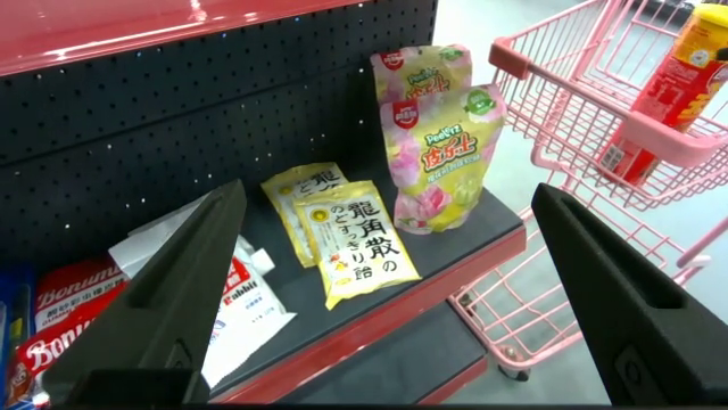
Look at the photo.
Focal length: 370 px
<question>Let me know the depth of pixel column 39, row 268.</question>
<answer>About 522 millimeters.</answer>
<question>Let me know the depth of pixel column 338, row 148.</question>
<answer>About 666 millimeters.</answer>
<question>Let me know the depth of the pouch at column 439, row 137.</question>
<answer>About 489 millimeters.</answer>
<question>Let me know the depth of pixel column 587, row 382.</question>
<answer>About 932 millimeters.</answer>
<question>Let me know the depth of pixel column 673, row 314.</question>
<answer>About 76 millimeters.</answer>
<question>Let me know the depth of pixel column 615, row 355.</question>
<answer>About 85 millimeters.</answer>
